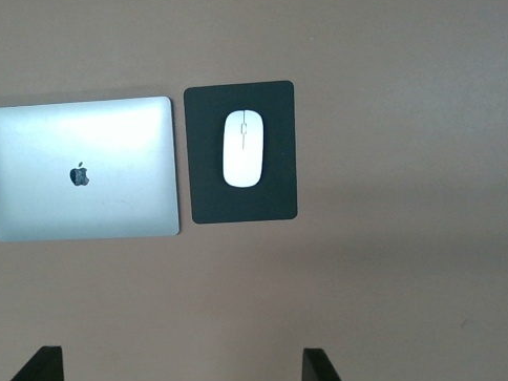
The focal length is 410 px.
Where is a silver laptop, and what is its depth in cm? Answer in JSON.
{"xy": [77, 169], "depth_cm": 63.5}
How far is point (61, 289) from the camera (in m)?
0.678
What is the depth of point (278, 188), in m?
0.629
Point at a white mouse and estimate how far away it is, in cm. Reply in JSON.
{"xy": [242, 132], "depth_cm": 59.5}
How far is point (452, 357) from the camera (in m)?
0.662
